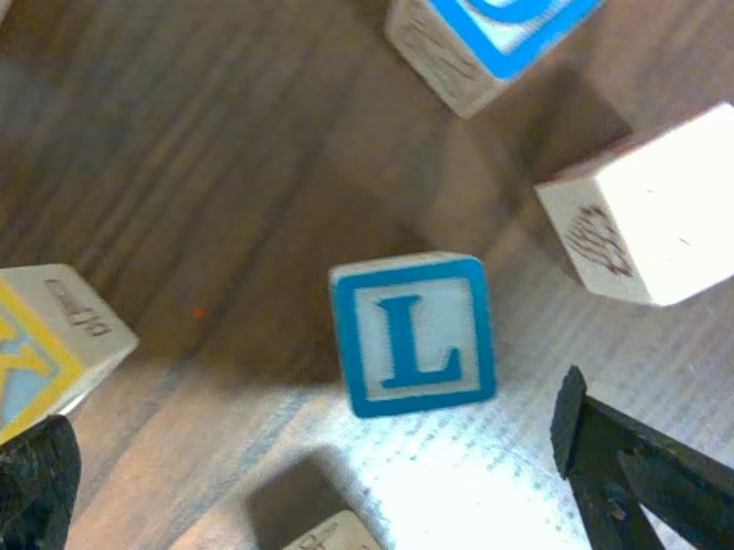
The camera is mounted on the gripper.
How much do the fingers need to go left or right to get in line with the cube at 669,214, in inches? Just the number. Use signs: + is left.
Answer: -2.8
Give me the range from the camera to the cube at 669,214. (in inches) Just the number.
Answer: 3.9
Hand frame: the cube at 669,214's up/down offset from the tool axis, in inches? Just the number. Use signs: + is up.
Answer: +1.6
